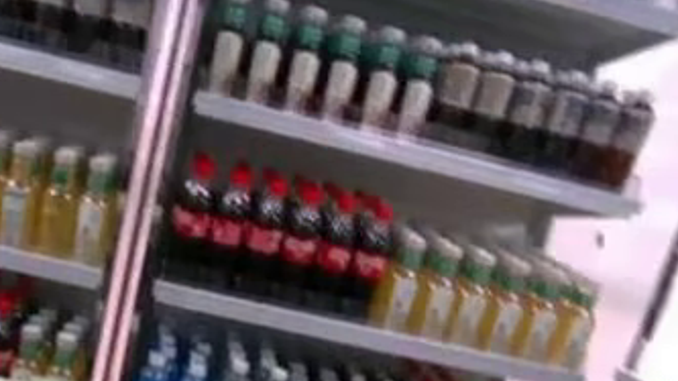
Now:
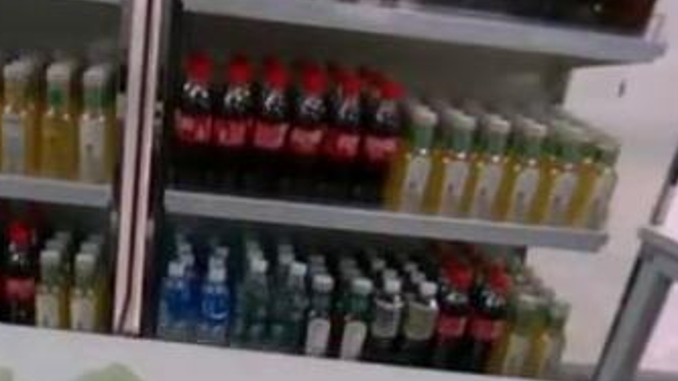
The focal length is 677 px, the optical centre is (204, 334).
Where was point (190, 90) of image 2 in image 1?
[191, 188]
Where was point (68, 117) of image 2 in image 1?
[69, 197]
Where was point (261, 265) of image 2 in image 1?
[242, 367]
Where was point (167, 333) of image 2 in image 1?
out of view
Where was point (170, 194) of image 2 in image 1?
[160, 284]
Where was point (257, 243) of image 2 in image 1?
[240, 344]
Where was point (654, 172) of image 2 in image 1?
[629, 322]
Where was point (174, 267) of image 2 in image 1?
[155, 358]
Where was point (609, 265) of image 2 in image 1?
out of view
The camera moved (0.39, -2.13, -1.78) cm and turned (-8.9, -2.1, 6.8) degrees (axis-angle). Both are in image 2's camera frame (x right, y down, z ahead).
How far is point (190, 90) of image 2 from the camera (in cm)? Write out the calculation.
Match in image 1: (191, 188)
Lens distortion: small
Corrected for the turn = (191, 188) rotated by (8.9, 2.1, -6.8) degrees = (191, 75)
Shift in y = 75 - 90 = -15 px
Pixels from centre = 75 - 334 = -259 px
Depth = (focal length × move down - pixels from centre × move ahead) / shift = (677 × (-2.13) - (-259) × (-1.78)) / (-15) = (-1442.01 - 461.02) / (-15) = -1903.03 / (-15) = 126.9 cm
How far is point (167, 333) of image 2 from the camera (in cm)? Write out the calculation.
Match in image 1: out of view, so can't triangulate
Estimated depth ≈ 138.5 cm
